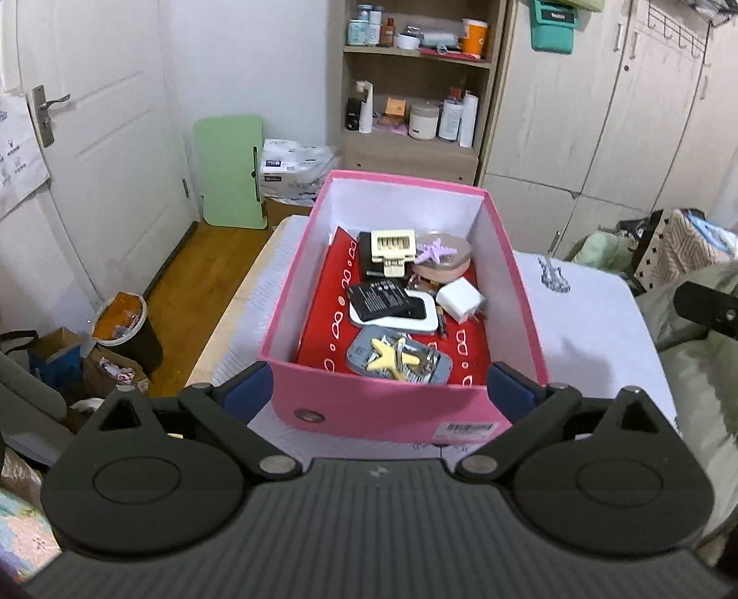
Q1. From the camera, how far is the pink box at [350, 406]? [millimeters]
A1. 248 mm.

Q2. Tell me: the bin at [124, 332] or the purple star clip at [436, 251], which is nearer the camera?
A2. The purple star clip.

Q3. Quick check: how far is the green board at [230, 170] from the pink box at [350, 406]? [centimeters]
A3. 147.3 cm.

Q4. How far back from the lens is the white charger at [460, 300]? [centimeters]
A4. 38.8 cm.

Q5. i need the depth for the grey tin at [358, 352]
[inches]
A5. 13.0 in.

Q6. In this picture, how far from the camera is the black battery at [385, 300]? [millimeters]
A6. 381 mm.

